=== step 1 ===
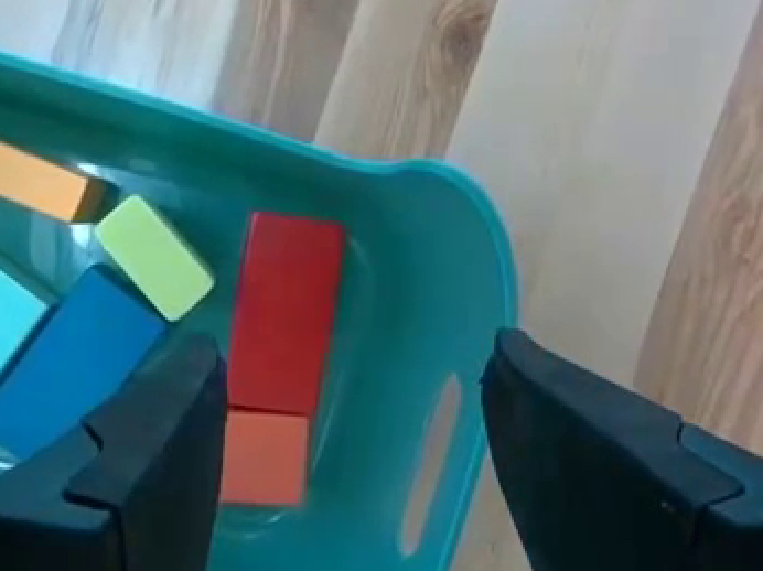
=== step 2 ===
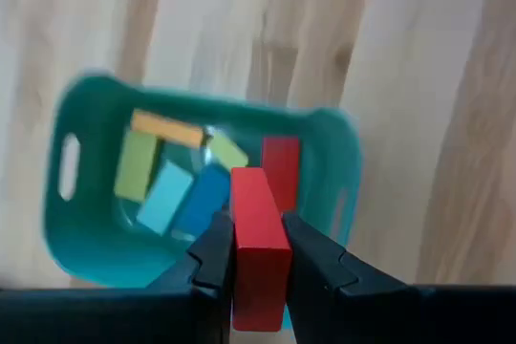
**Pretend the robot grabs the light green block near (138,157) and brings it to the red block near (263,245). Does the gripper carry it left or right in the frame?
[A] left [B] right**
[B]

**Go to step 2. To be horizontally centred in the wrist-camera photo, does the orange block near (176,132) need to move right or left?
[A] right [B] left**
[A]

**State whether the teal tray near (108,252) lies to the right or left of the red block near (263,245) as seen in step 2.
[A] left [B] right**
[A]

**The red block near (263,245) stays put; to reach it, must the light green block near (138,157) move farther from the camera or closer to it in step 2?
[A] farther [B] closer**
[B]

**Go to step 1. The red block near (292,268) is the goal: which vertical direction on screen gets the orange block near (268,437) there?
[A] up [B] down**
[A]

